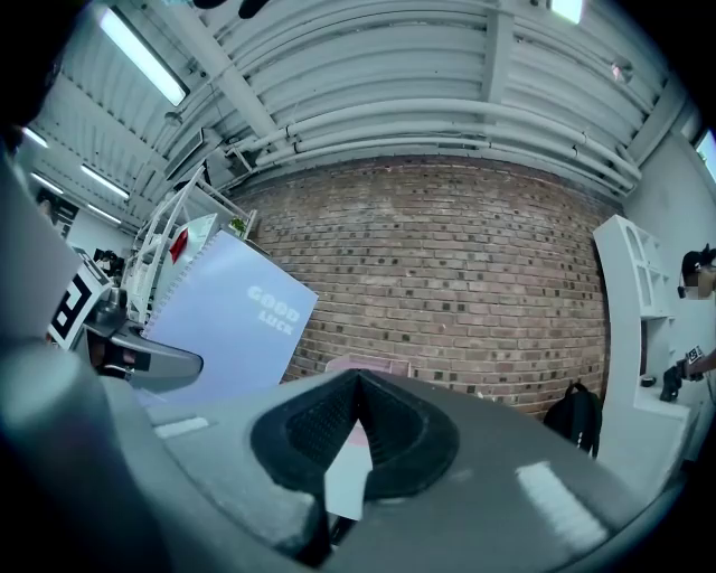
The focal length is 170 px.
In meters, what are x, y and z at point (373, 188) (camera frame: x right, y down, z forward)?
(0.121, -0.721, 1.137)

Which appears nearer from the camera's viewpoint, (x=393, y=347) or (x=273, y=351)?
(x=273, y=351)

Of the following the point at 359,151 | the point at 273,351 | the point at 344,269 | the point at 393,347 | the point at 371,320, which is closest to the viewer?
the point at 273,351

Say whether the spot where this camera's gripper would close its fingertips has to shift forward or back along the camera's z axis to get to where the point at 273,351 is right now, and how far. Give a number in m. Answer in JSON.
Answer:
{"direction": "forward", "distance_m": 0.096}

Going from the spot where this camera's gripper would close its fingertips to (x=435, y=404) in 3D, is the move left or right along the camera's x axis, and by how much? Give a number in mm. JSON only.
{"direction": "right", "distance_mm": 41}

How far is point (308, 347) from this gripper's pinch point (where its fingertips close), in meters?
0.944

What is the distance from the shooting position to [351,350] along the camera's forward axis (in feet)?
2.907

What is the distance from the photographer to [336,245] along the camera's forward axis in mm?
1081

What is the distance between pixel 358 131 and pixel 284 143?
0.649 meters

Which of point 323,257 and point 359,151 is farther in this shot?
point 359,151

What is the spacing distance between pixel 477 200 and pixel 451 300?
71.8 centimetres

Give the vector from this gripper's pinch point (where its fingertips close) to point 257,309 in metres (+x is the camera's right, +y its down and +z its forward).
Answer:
(-0.120, -0.024, 0.093)

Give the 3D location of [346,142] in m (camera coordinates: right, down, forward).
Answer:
(-0.081, -1.132, 1.091)

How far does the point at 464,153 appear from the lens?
1037 mm

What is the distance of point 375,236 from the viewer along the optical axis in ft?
3.367

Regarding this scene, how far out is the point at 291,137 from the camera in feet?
3.476

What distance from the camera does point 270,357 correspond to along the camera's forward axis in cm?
19.9

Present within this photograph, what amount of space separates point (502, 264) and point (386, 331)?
0.772 metres

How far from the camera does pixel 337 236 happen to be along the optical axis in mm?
1098

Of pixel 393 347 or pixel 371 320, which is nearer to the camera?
pixel 393 347

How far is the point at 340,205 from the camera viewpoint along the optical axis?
3.828 feet

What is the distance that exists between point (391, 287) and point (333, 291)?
33.6 centimetres

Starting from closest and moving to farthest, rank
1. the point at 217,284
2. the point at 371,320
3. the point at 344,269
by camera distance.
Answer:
the point at 217,284, the point at 371,320, the point at 344,269

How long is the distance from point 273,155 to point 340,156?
0.616 m

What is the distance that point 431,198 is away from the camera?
100.1cm

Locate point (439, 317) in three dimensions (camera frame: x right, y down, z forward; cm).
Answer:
(42.6, 15.8, 81.6)

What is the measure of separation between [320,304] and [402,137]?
135.0 cm
